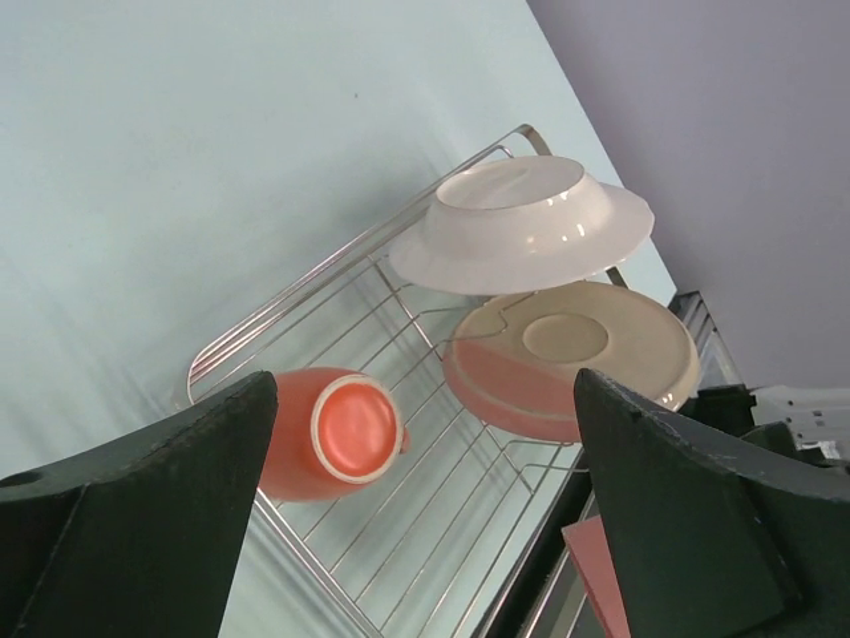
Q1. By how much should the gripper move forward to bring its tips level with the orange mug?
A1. About 4.7 cm.

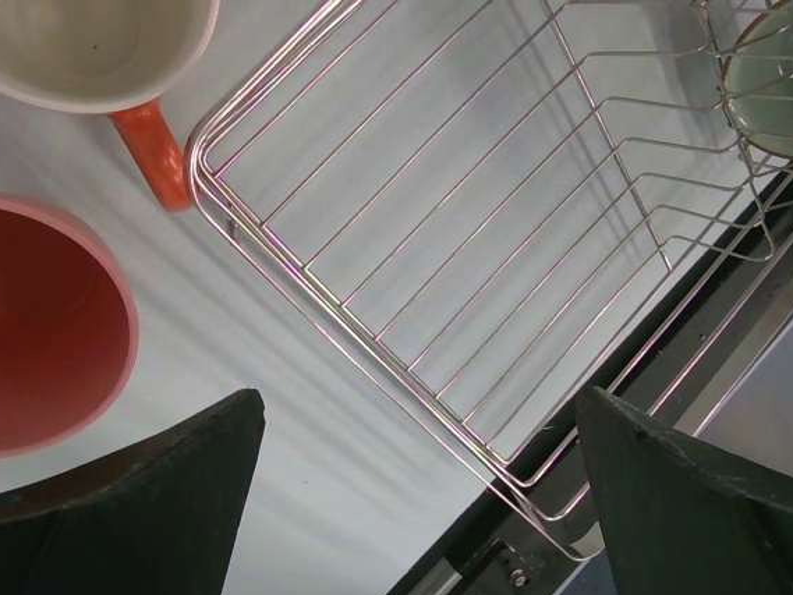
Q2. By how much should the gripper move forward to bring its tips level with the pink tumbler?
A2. About 8.2 cm.

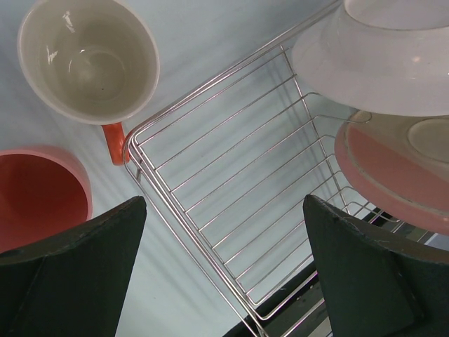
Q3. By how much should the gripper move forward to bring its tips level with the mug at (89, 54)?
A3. About 16.6 cm.

